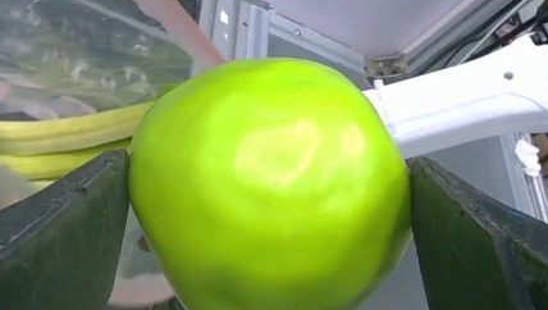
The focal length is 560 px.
Straight-line distance, the spot at column 424, row 220 to the apple at column 268, row 199? Answer in cm.
3.8 cm.
quick q: the apple at column 268, row 199 under 20 cm from the cam? Write 1 for yes and 0 for no.
1
Distance of the spot at column 263, row 304 relative to the spot at column 213, row 78? Answer in cm.
5.7 cm.
